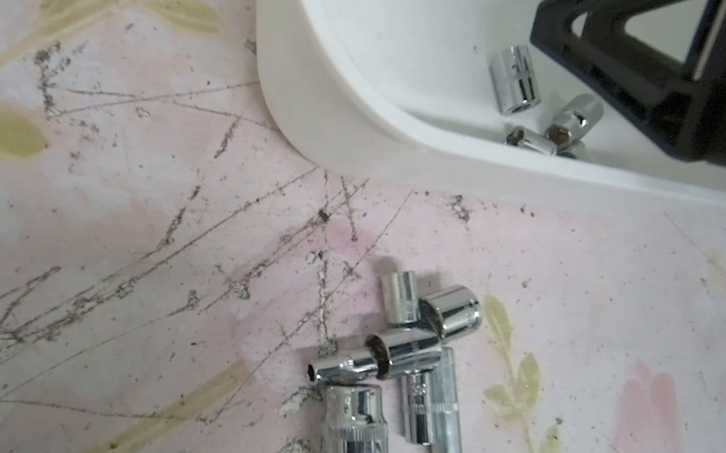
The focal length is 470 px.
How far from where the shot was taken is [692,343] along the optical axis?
0.29 m

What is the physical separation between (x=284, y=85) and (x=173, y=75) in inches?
1.78

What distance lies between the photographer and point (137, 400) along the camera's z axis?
0.447 ft

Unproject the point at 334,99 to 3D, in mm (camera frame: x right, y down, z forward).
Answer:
(-9, -32, 131)

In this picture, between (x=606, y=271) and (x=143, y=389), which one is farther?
(x=606, y=271)

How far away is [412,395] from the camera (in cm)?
18.0

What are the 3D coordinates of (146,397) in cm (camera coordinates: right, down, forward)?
(-7.0, 5.2, 13.8)

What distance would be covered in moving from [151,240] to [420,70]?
0.449 ft

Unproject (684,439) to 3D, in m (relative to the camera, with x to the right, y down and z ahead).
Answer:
(0.164, 0.105, 0.268)

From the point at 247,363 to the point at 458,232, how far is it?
0.11 m

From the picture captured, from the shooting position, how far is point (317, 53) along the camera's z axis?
12.2cm

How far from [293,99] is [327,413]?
102 millimetres

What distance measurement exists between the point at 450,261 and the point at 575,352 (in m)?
0.08

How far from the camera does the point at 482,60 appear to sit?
9.44 inches

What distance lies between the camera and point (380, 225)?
19.7 centimetres

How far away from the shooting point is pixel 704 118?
0.17 metres

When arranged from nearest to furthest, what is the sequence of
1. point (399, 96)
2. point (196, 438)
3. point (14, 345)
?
point (14, 345), point (196, 438), point (399, 96)

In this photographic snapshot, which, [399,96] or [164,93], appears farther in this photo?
[399,96]

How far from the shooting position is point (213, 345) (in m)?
0.15

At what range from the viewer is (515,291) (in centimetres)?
22.8

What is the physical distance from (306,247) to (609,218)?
17.5 centimetres

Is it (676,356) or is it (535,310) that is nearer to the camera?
(535,310)

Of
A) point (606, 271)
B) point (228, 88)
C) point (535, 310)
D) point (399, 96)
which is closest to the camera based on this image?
point (228, 88)
